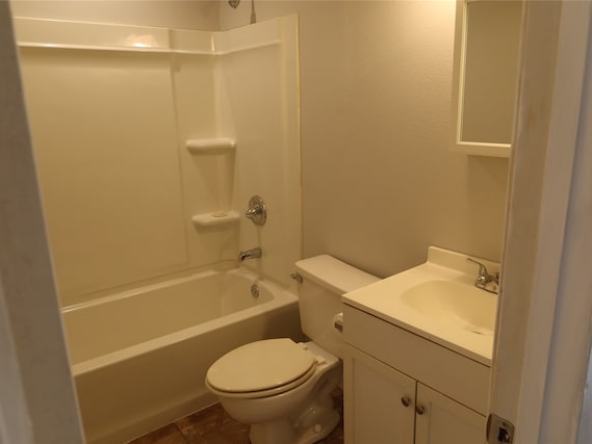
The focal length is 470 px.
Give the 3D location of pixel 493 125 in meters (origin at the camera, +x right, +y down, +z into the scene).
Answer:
(0.60, -0.29, 1.41)

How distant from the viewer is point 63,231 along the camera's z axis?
94.8 inches

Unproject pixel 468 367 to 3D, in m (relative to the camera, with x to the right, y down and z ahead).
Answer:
(0.44, 0.37, 1.18)

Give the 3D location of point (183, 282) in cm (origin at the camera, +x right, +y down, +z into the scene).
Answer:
(-65, 35, 277)

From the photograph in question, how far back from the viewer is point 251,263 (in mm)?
2820

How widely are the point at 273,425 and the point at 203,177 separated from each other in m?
1.47

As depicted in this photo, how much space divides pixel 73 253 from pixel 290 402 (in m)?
1.41

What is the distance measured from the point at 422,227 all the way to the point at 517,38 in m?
0.71

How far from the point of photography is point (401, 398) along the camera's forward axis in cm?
142

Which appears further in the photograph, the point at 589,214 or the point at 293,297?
the point at 293,297

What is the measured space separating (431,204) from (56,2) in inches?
75.8

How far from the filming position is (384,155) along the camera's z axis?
185cm

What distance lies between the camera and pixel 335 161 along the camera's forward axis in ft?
6.83

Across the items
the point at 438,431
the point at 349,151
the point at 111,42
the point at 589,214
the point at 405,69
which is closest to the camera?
the point at 589,214

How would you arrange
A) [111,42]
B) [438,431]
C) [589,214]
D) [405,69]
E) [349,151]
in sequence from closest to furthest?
[589,214] < [438,431] < [405,69] < [349,151] < [111,42]

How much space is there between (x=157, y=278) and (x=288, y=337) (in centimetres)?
86

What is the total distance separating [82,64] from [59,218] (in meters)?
0.76

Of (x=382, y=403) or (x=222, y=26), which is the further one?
(x=222, y=26)

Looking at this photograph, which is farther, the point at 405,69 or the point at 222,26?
the point at 222,26

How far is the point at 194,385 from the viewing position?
87.0 inches

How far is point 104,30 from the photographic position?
2317mm

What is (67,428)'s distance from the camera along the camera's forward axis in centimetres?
38

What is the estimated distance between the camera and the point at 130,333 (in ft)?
8.54
